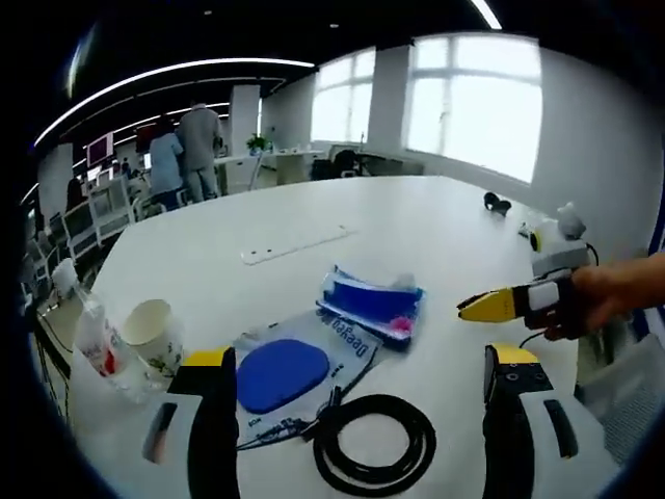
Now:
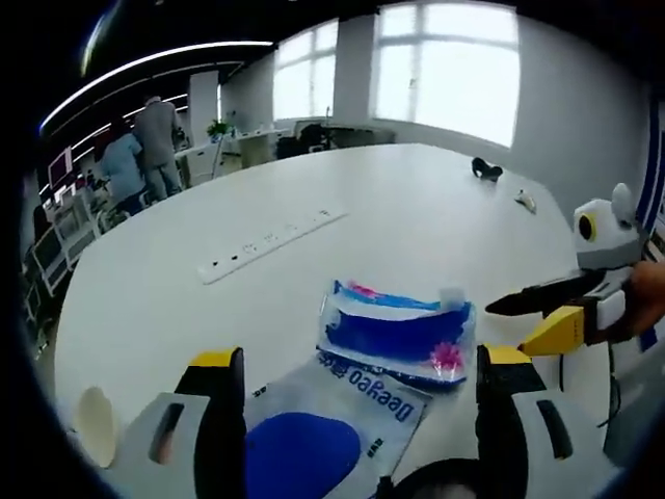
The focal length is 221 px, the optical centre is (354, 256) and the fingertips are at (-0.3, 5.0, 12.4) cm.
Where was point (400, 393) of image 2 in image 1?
[362, 337]
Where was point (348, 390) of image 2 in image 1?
[329, 331]
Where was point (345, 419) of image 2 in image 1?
[323, 348]
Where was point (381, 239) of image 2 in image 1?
[384, 250]
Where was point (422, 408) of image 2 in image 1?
[374, 349]
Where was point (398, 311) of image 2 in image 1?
[372, 286]
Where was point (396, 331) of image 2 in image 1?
[369, 298]
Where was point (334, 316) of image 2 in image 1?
[331, 285]
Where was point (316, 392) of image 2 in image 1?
[308, 329]
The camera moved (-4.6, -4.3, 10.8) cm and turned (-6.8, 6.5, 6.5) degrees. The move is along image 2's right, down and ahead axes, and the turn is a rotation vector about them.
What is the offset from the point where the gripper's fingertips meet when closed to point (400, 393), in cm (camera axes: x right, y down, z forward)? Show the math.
In image 1: (362, 337)
Lens distortion: too large to triangulate
Estimated depth ≈ 14.4 cm
Right of the camera ≈ 3.6 cm
Down from the camera ≈ 10.5 cm
From the fingertips = (right, down, depth) − fingertips = (3.6, 10.5, 14.4) − (-0.3, 5.0, 12.4) = (3.9, 5.5, 2.0) cm
Between the fingers? no
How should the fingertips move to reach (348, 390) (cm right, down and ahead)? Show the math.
In image 1: (329, 331)
Lens distortion: too large to triangulate
Estimated depth ≈ 15.7 cm
Right of the camera ≈ -0.5 cm
Down from the camera ≈ 10.9 cm
From the fingertips = (right, down, depth) − fingertips = (-0.5, 10.9, 15.7) − (-0.3, 5.0, 12.4) = (-0.2, 5.9, 3.3) cm
Between the fingers? no
